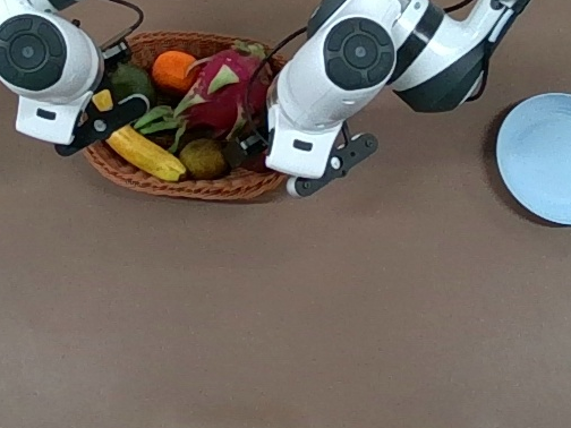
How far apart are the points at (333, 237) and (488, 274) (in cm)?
22.1
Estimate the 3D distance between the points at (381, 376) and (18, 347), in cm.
49.6
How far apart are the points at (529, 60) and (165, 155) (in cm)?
58.4
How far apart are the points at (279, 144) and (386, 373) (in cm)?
40.3
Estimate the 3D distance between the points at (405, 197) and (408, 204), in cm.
1.1
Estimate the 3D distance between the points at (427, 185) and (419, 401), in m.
0.297
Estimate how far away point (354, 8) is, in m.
0.726
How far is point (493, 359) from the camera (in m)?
1.009
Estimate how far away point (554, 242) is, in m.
1.061
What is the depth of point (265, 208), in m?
1.087
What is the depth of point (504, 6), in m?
0.729
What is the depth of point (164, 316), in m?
1.037
